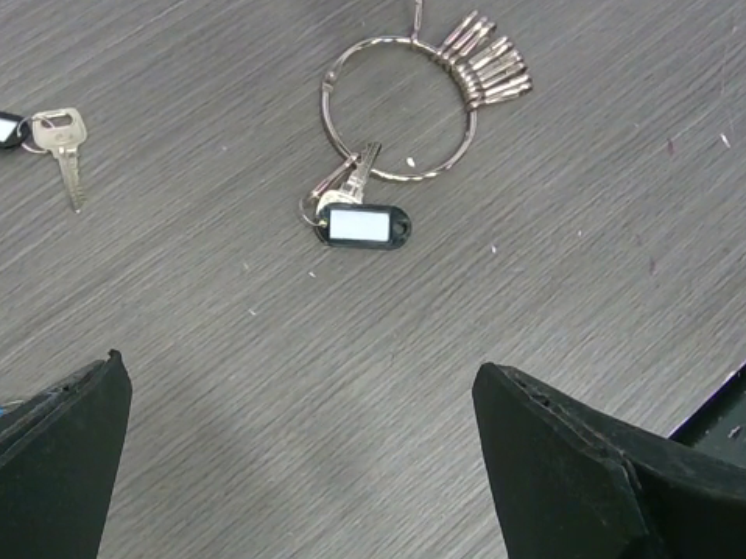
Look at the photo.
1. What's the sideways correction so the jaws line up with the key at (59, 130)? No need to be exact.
Left 12 centimetres.
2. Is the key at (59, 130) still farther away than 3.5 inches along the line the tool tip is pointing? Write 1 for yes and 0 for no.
1
